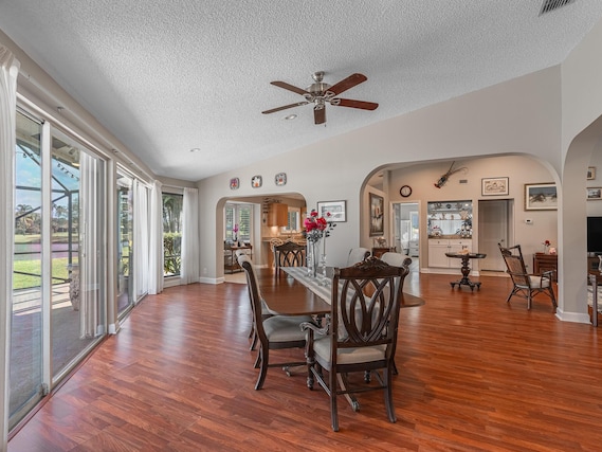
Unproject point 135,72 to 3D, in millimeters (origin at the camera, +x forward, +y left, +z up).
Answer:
(2657, 1370, 1278)

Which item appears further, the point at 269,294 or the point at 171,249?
the point at 171,249

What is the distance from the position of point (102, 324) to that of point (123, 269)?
1234 mm

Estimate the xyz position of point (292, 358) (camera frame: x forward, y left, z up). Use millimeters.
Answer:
(3095, 79, -1304)

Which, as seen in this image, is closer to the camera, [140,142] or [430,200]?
[140,142]

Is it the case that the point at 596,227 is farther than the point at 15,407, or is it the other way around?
the point at 596,227

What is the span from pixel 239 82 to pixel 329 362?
270cm

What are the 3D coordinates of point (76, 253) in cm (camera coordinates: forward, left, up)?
(320, 223, -27)

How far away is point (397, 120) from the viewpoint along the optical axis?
5001mm

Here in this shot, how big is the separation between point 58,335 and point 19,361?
0.75 metres

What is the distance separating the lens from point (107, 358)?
315 cm

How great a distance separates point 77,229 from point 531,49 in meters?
5.26

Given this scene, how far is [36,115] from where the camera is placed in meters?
2.40

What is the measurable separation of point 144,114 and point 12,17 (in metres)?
1.78

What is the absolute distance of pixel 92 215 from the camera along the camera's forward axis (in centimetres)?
352

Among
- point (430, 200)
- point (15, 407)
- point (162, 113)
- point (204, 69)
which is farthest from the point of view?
point (430, 200)

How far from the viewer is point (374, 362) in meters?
2.06

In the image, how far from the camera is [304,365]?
281 cm

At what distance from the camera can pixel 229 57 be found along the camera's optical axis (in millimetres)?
2695

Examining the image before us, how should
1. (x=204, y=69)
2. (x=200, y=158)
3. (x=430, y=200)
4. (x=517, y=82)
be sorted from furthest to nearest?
(x=430, y=200), (x=200, y=158), (x=517, y=82), (x=204, y=69)

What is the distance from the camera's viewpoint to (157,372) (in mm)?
2820

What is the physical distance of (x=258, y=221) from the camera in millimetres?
9862

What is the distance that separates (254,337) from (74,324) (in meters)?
1.84
